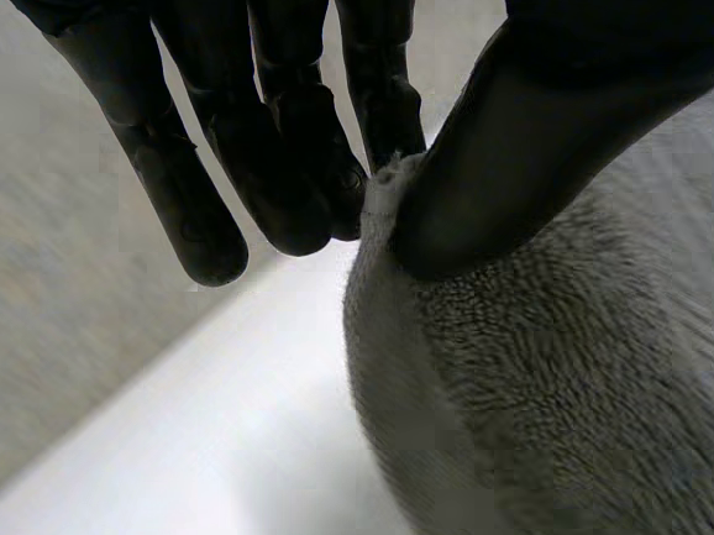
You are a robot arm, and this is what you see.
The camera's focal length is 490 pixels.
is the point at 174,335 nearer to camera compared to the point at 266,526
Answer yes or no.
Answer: No.
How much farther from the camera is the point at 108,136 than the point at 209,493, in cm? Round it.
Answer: 21 cm.
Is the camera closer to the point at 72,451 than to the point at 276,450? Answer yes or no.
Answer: No.
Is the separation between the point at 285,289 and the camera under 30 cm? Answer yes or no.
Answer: No.
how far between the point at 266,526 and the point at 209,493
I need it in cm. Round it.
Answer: 6 cm.
